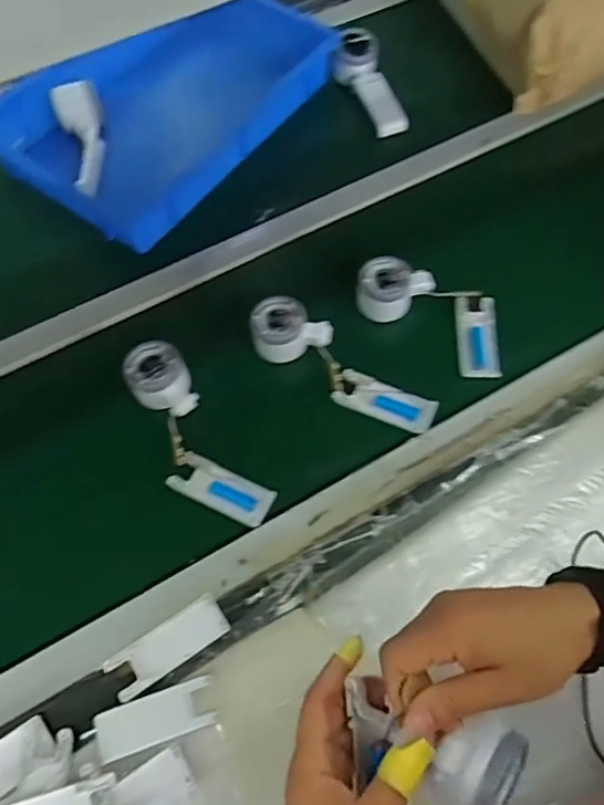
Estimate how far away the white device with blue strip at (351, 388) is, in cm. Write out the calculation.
Endpoints: (252, 309), (426, 432)
Physical size ~ 23.1 cm
Size in the image = sqrt((426 - 252)**2 + (432 - 309)**2) = 213 px
Focal length ~ 610 px
Depth = focal length * physical size / size in the image = 610 * 23.1 / 213 = 66.2 cm
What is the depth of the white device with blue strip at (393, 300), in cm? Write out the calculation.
Endpoints: (355, 285), (499, 345)
Physical size ~ 17.5 cm
Size in the image = sqrt((499 - 355)**2 + (345 - 285)**2) = 156 px
Depth = focal length * physical size / size in the image = 610 * 17.5 / 156 = 68.4 cm
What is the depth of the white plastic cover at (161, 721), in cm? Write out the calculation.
Endpoints: (93, 726), (208, 683)
Physical size ~ 10.3 cm
Size in the image = sqrt((208 - 93)**2 + (726 - 683)**2) = 123 px
Depth = focal length * physical size / size in the image = 610 * 10.3 / 123 = 51.1 cm
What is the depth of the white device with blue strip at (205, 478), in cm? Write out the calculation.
Endpoints: (131, 350), (253, 528)
Physical size ~ 22.2 cm
Size in the image = sqrt((253 - 131)**2 + (528 - 350)**2) = 216 px
Depth = focal length * physical size / size in the image = 610 * 22.2 / 216 = 62.7 cm
